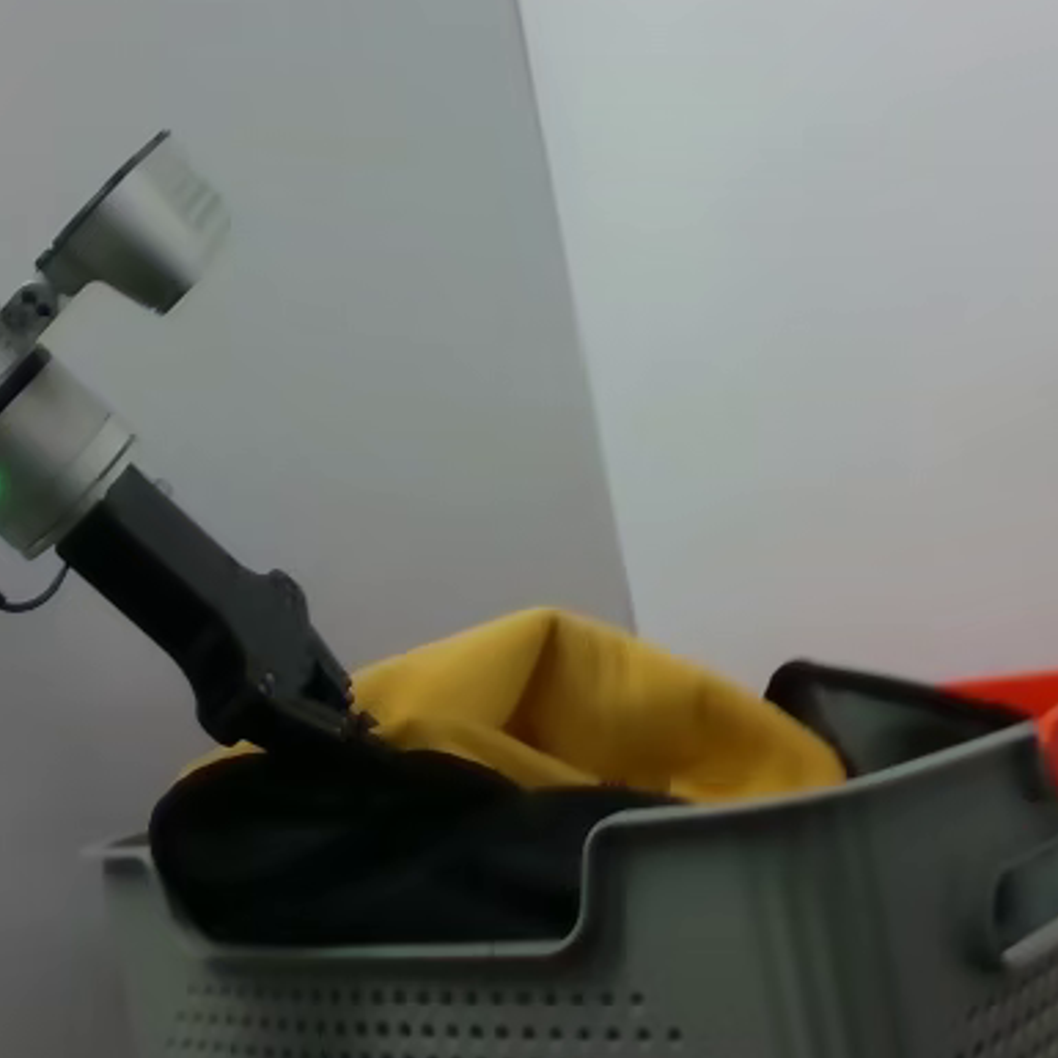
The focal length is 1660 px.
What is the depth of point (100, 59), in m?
0.832
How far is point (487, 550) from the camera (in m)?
0.882
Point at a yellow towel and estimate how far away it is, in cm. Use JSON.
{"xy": [550, 696], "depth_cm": 61.7}
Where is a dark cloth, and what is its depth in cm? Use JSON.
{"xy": [391, 845], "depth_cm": 55.4}
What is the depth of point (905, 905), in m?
0.474
